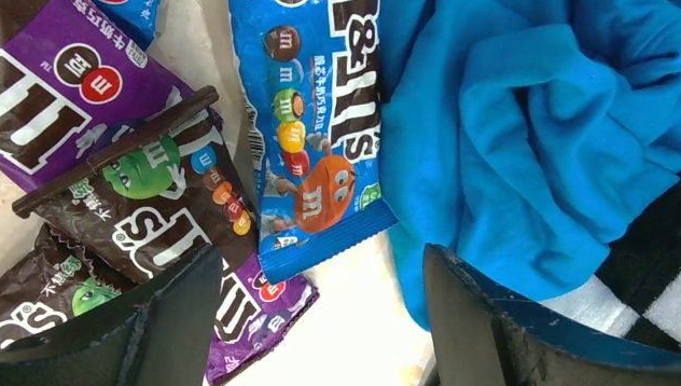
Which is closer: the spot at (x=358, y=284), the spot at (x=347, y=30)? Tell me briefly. The spot at (x=347, y=30), by the look of it.
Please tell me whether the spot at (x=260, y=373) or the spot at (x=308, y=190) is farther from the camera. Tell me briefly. Farther: the spot at (x=260, y=373)
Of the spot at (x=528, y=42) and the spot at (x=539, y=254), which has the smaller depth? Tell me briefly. The closer one is the spot at (x=528, y=42).
